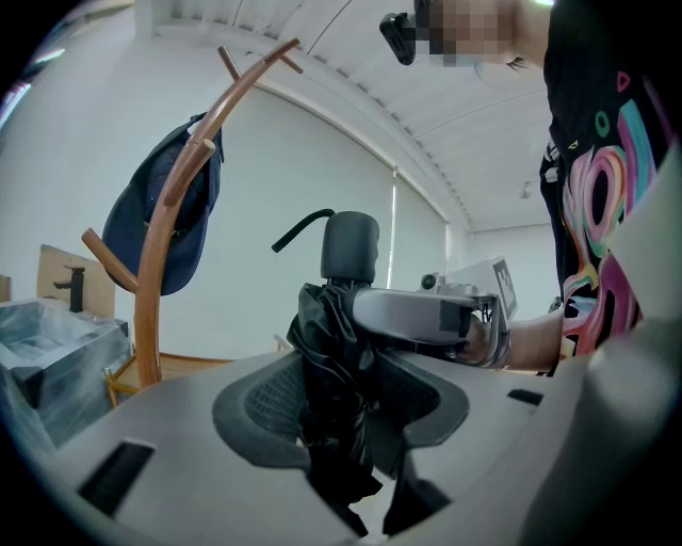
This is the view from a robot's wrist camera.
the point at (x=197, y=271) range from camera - 70.8 cm
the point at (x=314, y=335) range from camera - 8.5 cm
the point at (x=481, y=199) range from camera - 231.0 cm
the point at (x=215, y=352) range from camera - 74.5 cm
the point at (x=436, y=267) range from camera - 240.5 cm
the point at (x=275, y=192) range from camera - 96.9 cm
